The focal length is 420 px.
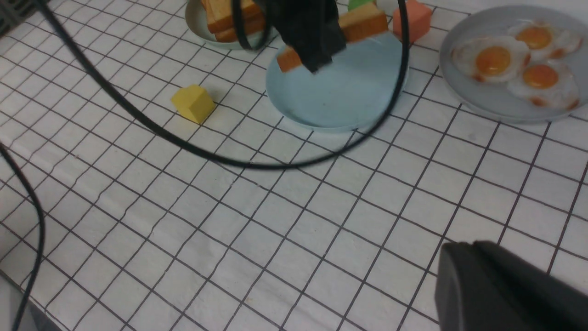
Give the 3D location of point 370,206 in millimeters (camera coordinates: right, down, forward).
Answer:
(74, 37, 457)

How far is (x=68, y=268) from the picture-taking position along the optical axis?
48.6 cm

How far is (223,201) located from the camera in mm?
495

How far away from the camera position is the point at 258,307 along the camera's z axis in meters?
0.422

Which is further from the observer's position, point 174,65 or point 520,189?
point 174,65

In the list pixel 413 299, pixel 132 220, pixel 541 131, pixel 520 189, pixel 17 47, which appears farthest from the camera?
pixel 17 47

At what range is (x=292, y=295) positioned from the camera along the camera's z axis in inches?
16.60

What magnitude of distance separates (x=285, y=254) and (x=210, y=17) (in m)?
0.376

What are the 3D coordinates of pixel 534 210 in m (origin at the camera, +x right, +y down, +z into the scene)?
(0.233, 0.038, 0.423)

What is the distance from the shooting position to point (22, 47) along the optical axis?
0.743m

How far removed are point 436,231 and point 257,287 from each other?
194 mm

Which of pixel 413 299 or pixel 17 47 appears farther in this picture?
pixel 17 47

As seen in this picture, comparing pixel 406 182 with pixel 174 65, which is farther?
pixel 174 65

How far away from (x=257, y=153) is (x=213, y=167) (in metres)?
0.058

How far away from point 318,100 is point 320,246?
0.201 m

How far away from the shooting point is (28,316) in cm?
46.3

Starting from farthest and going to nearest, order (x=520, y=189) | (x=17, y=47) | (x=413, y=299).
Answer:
1. (x=17, y=47)
2. (x=520, y=189)
3. (x=413, y=299)

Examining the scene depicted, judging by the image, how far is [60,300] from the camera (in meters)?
0.466

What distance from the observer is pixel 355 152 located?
1.634 feet

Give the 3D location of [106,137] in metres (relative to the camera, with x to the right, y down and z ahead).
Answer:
(-0.275, -0.050, 0.585)

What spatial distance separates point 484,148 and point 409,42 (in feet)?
0.629

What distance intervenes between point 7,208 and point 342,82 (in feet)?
1.550

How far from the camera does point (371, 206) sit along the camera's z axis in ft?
1.499
